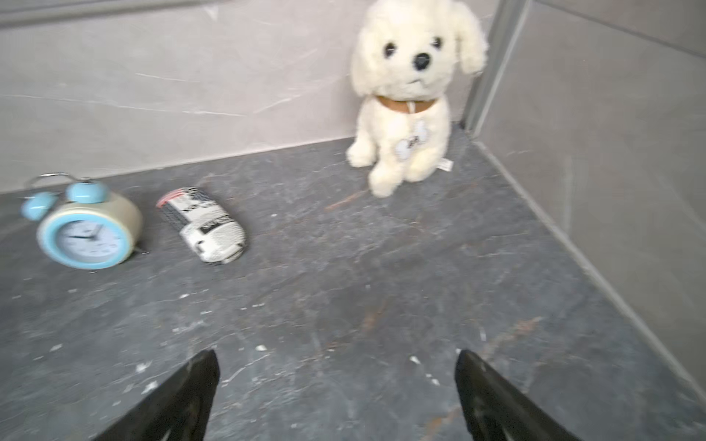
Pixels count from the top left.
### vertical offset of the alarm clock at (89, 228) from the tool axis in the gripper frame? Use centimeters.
Move the gripper 5 centimetres down.

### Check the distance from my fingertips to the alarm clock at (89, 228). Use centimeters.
I estimate 35 centimetres.

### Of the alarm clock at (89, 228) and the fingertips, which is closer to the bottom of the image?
The fingertips are nearer the bottom of the image than the alarm clock at (89, 228).

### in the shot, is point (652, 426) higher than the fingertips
No.

